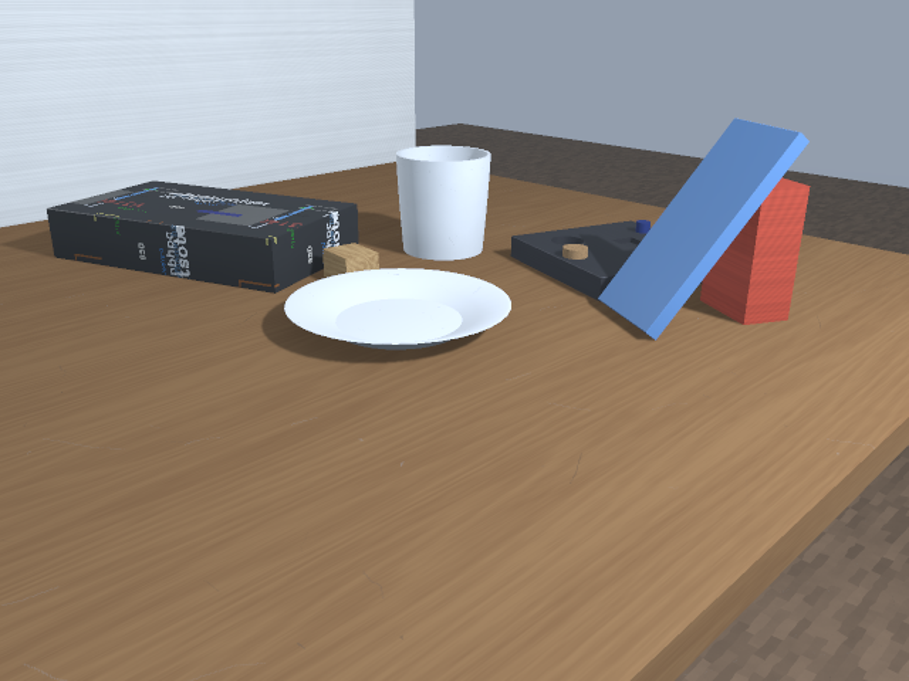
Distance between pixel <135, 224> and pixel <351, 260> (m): 0.205
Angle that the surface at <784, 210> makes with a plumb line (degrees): 0
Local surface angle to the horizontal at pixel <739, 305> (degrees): 89
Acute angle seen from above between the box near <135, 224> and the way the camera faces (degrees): 67
